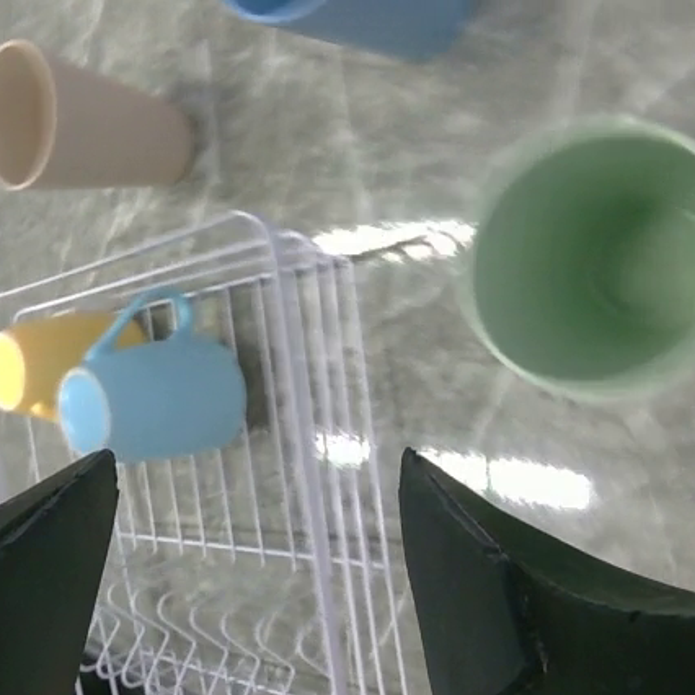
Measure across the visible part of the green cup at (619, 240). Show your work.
Actual size ≈ 8.8 cm
Edges: (580, 400), (649, 123)
Size in pixels = √((649 − 580)² + (400 − 123)²) = 285 px
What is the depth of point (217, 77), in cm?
45.1
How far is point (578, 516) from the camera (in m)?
0.344
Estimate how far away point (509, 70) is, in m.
0.332
